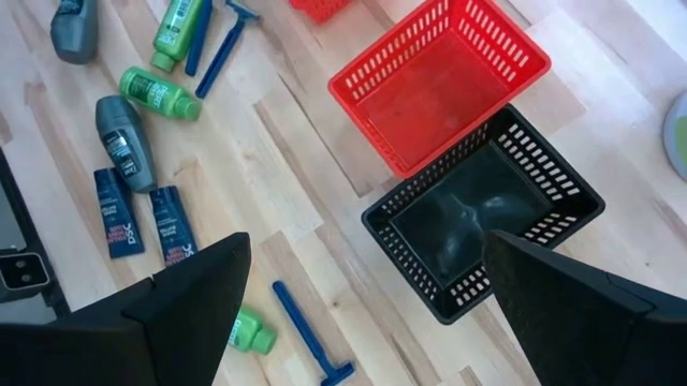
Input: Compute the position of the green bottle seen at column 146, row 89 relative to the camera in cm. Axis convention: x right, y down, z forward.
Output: (-21.9, -11.5, 39.0)
